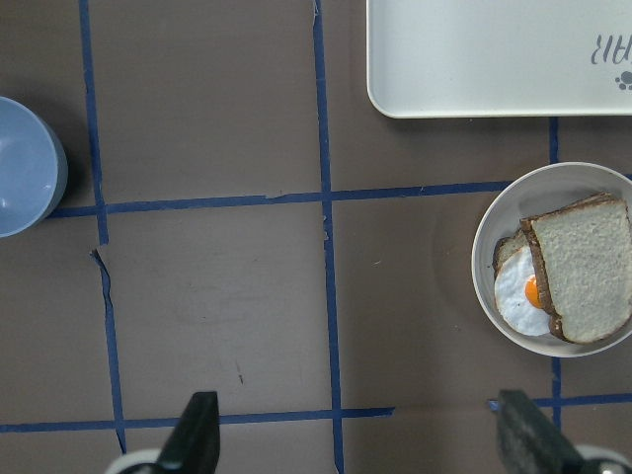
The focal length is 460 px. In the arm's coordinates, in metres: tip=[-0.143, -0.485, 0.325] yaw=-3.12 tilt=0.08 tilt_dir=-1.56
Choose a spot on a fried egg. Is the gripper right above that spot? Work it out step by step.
Fried egg: pixel (518, 306)
Where the gripper would land: (332, 283)
Offset right in the image ≈ 0.189 m
Offset up in the image ≈ -0.026 m
Image right, in the arm's axes = (cos(yaw), sin(yaw)) = (cos(-3.12), sin(-3.12)) = (-1.000, -0.022)
Image up, in the arm's axes = (-sin(yaw), cos(yaw)) = (0.022, -1.000)
Move = offset right × image right + offset up × image up = 0.189 × (-1.000, -0.022) + (-0.026) × (0.022, -1.000) = (-0.190, 0.022) m
New position = tip + move = (-0.143, -0.485) + (-0.190, 0.022) = (-0.333, -0.463) m
Length of the move = √((-0.190)² + 0.022²) = 0.191 m
Lined up (within 0.02 m)? 0.191 ≥ 0.02, so no
